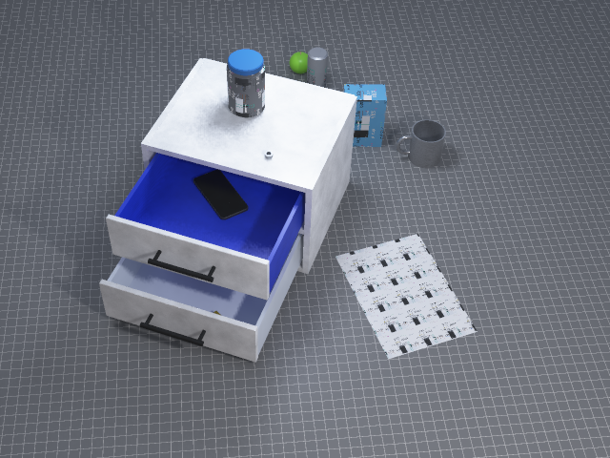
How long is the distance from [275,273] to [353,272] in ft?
0.908

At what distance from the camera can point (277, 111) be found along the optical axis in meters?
2.002

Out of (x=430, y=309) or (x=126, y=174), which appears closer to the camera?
(x=430, y=309)

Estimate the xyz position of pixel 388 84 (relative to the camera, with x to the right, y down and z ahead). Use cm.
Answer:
(22.9, -39.7, 250.1)

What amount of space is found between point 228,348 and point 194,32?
3.697 ft

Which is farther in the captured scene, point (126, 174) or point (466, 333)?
point (126, 174)

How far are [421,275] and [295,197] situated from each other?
0.337 metres

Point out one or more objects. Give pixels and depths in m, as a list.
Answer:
- box [368,114]: 2.248 m
- jar [246,83]: 1.906 m

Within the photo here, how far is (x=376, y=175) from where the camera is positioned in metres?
2.264

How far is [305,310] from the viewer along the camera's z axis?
1.978 metres

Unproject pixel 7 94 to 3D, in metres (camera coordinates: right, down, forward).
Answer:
(-0.793, -0.357, 2.424)

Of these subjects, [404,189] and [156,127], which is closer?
[156,127]

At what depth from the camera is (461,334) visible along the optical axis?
194.8 cm

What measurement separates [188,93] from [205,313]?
0.526m

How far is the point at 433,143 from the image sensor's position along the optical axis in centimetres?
222.3

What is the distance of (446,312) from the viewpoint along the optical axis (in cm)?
198.6

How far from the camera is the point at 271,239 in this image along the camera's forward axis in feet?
6.292

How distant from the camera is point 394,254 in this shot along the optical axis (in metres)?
2.092
